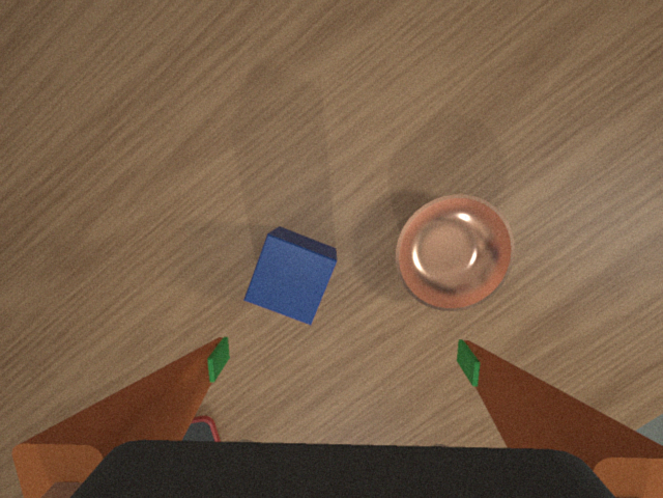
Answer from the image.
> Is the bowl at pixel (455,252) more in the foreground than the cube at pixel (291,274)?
No.
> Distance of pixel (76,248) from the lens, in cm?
28.8 cm.
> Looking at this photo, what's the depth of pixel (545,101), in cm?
26.6 cm.
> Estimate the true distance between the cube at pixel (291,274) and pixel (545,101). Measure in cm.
26.2 cm.
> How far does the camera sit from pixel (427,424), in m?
0.322 m.
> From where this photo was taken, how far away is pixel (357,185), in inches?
11.0 in.
